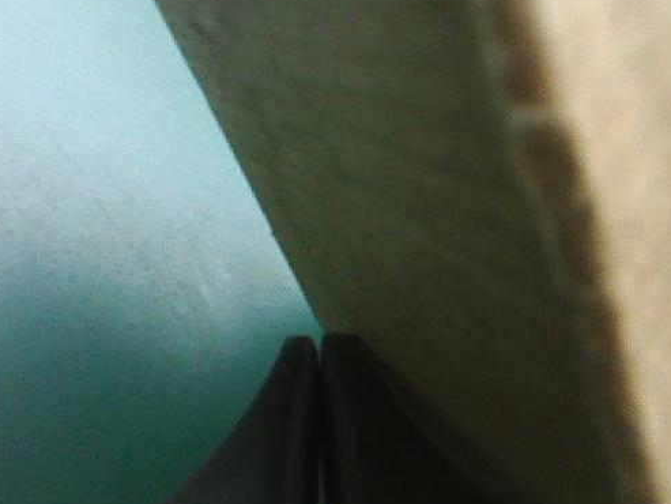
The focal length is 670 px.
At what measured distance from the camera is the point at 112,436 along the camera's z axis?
0.323 metres

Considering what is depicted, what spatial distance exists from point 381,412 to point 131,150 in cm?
33.3

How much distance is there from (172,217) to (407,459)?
1.079 feet

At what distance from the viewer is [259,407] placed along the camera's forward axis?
3.61 inches

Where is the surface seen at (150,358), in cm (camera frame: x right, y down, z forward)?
(-9.6, 5.5, 35.0)

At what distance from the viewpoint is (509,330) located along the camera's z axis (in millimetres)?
64

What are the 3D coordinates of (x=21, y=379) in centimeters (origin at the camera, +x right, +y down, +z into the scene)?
(-14.3, 5.8, 30.8)

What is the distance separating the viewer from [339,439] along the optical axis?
86 millimetres

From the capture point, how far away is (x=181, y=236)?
388 mm

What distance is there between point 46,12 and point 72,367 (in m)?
0.209

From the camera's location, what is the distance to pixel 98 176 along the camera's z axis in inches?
14.62

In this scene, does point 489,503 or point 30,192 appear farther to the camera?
point 30,192

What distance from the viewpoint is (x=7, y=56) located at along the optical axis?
0.362 meters

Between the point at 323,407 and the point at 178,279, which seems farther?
the point at 178,279

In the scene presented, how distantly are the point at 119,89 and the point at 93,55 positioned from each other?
2.5 centimetres

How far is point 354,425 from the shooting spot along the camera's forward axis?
8.7 centimetres

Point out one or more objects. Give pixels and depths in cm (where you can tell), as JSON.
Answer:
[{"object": "brown board", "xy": [428, 187]}, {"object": "teal-green cover", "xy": [48, 187], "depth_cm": 35.4}]

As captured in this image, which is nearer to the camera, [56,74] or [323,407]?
[323,407]
